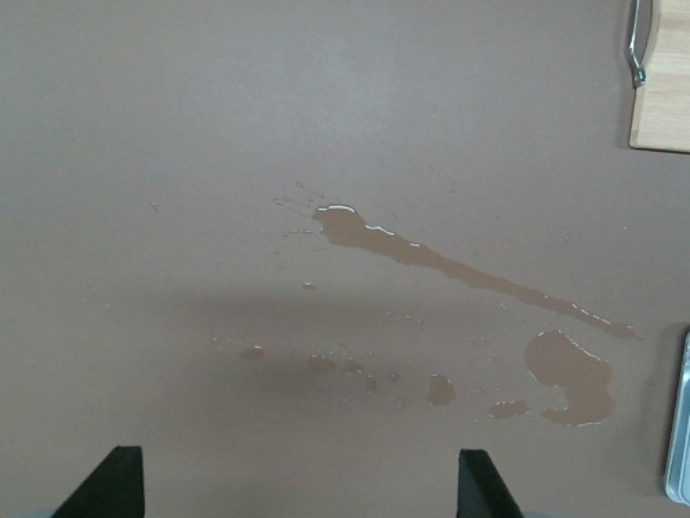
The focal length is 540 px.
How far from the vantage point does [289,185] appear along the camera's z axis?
551mm

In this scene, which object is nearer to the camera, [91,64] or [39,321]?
[91,64]

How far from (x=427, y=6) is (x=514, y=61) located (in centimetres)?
10.3

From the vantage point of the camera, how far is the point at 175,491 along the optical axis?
0.598 meters

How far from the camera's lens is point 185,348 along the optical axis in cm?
57.4

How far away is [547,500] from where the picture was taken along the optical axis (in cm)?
60.7

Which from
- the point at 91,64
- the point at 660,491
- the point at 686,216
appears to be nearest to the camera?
the point at 91,64

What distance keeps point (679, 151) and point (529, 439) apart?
34.5 cm

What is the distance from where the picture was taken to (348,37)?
53.1 centimetres

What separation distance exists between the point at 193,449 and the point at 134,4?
0.470 metres

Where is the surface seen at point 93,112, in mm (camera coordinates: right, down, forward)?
(-256, -149, 536)

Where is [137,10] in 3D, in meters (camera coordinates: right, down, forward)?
(-0.206, -0.246, 0.523)

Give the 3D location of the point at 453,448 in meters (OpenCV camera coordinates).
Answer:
(0.120, 0.211, 0.597)

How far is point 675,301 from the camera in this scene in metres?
0.577

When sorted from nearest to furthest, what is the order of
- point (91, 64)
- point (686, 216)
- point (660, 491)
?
1. point (91, 64)
2. point (686, 216)
3. point (660, 491)

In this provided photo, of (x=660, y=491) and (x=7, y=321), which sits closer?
(x=7, y=321)

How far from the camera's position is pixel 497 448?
0.598m

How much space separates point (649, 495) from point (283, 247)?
19.66 inches

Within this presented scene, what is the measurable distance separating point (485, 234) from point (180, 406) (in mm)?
379

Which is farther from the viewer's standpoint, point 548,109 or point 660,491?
point 660,491

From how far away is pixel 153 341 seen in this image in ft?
1.877

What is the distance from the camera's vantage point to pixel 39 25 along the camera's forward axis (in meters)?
0.523

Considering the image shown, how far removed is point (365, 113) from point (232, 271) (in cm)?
21.3
